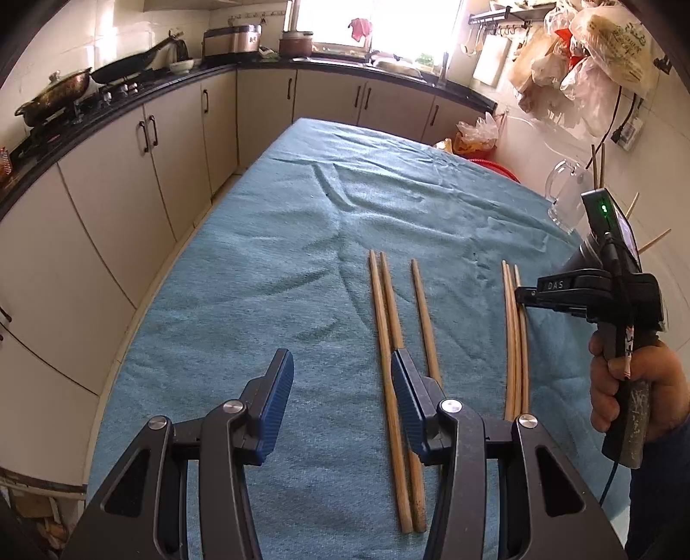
[request] What depth does the camera see the blue-clothed table located at <267, 241> at?
[reply] 24.5 centimeters.
[request] Is the point at <465, 413> more distant from the camera than 10 centimeters?
[reply] Nope.
[request] Give me the range from the camera to the point at <402, 84>.
[reply] 105.0 centimeters.
[request] Check whether the distance from the camera to the point at <165, 222> is below 200 centimeters.
[reply] Yep.
[request] The point at <294, 386> vs the point at <400, 368>: how much deeper into the scene is the first?
[reply] 6.6 centimeters.
[request] Report the depth value at the point at <205, 295>.
[reply] 19.5 centimeters.
[request] Now find how far the blue-clothed table located at <267, 241> is from the point at <350, 118>.
[reply] 133.2 centimeters.
[request] Guess how far the point at <350, 118> is from the lens.
[reply] 123.9 centimeters.
